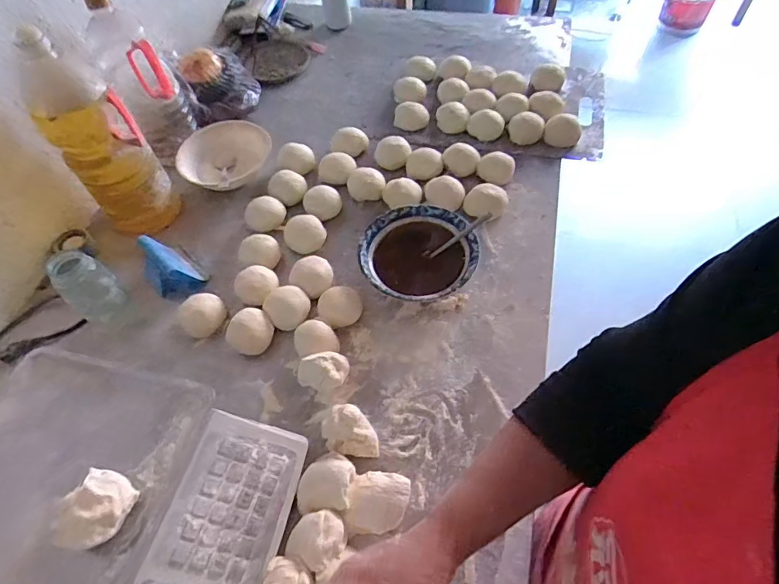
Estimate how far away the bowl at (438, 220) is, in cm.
72.8
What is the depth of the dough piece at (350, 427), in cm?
58.7
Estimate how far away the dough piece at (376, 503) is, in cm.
54.5
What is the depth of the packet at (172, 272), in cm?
75.4
